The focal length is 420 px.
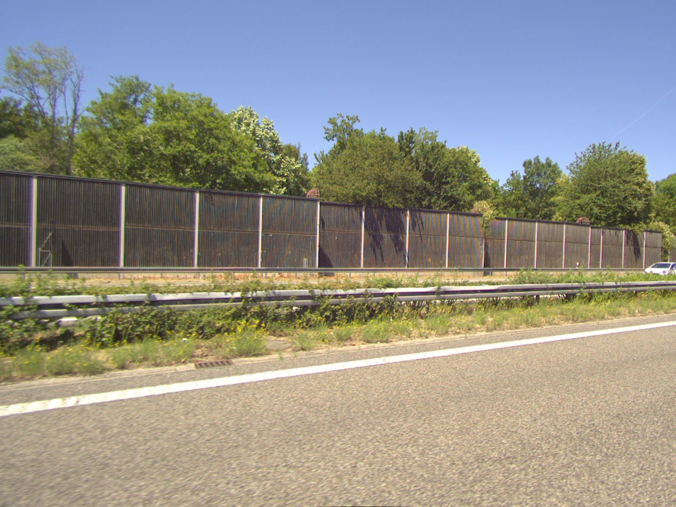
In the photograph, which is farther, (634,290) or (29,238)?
(29,238)

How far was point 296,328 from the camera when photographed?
7838mm

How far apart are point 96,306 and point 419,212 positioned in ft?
98.6

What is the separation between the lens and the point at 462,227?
118 ft

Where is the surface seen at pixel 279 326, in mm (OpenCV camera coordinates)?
(-1052, 1279, 7667)

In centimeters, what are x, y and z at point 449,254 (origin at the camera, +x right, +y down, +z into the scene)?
(974, 14, 3557)

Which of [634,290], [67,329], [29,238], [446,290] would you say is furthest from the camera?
[29,238]

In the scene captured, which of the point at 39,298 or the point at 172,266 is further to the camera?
the point at 172,266

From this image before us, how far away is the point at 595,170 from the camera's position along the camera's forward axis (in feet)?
158

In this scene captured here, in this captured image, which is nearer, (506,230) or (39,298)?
(39,298)

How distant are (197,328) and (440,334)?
14.3ft

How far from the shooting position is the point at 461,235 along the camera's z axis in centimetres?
3601

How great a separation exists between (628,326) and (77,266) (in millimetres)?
23612

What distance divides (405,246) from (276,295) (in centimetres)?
2698

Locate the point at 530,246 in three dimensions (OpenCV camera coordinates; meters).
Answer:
(19.56, -0.68, 41.03)

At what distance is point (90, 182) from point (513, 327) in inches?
943

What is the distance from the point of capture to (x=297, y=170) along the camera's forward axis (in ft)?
154

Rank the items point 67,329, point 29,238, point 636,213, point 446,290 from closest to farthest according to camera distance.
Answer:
1. point 67,329
2. point 446,290
3. point 29,238
4. point 636,213

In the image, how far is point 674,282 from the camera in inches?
581

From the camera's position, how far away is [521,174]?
74612mm

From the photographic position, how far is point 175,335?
6.38m

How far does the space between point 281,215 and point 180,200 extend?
20.9 feet

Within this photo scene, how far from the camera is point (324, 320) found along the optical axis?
807 cm
